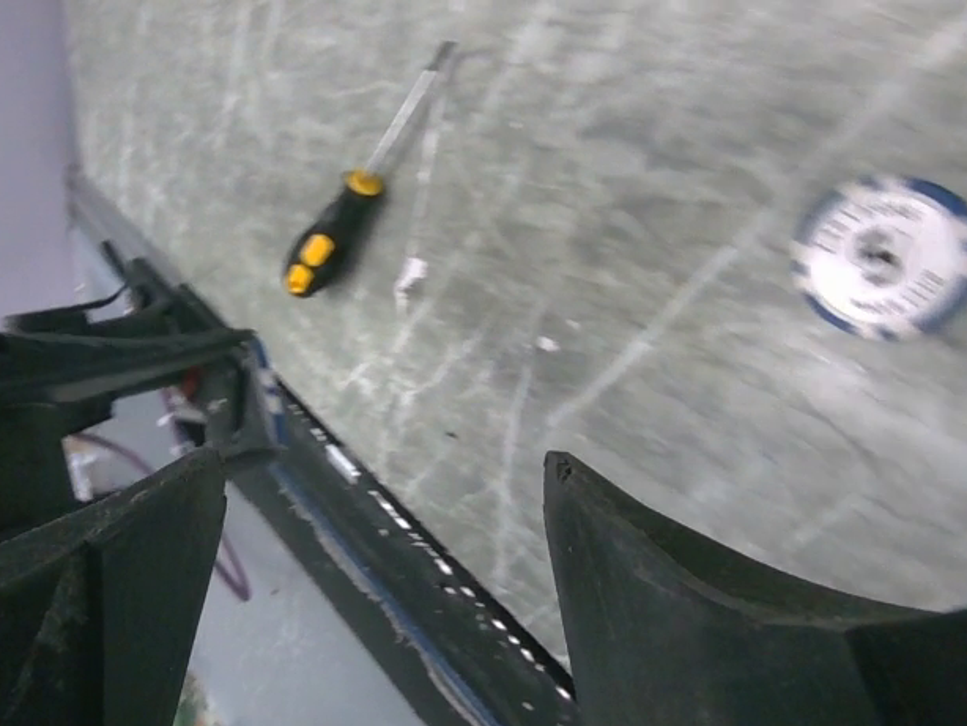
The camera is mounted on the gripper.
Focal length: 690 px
the white-and-blue chip at column 889, row 237 camera range	17 centimetres
the white-and-blue chip at column 889, row 237 lateral displacement from the gripper axis	12 centimetres right
the yellow-and-black screwdriver at column 323, row 248 left/right from fingers	4 centimetres left
fingertip advance needed to reach the yellow-and-black screwdriver at column 323, row 248	18 centimetres
